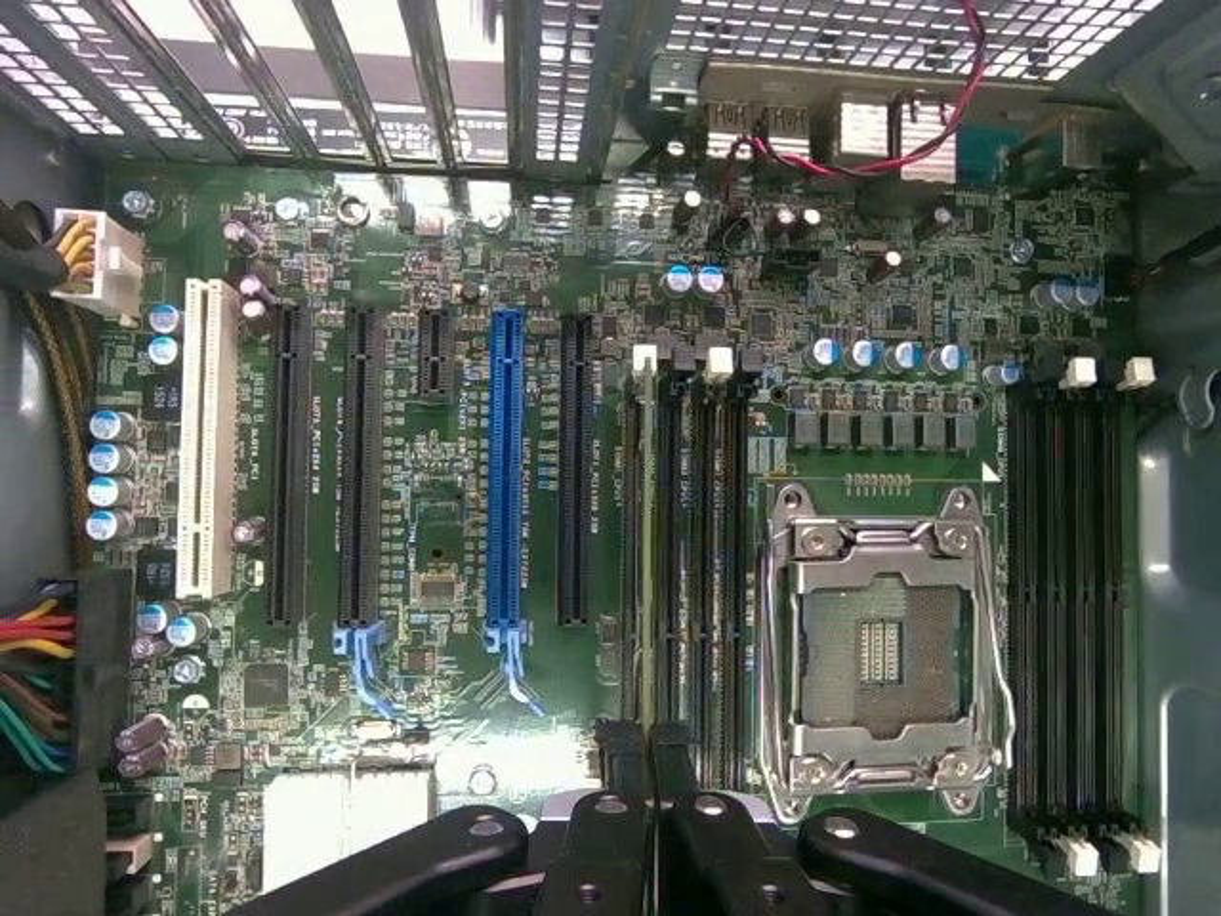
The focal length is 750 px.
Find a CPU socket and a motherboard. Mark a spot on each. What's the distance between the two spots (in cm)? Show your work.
CPU socket: at (880, 672), depth: about 23.5 cm
Motherboard: at (493, 468), depth: about 21.9 cm
Difference in the image plane: about 13.5 cm
Depth difference = 23.5 - 21.9 = 1.6 cm
Total distance = sqrt(difference in the image plane^2 + depth difference^2) = sqrt(13.5^2 + 1.6^2) = 13.6 cm
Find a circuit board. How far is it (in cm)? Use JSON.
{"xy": [269, 707], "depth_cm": 21.6}
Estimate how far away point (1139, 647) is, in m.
0.25
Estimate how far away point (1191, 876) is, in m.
0.23
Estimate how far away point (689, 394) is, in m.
0.23
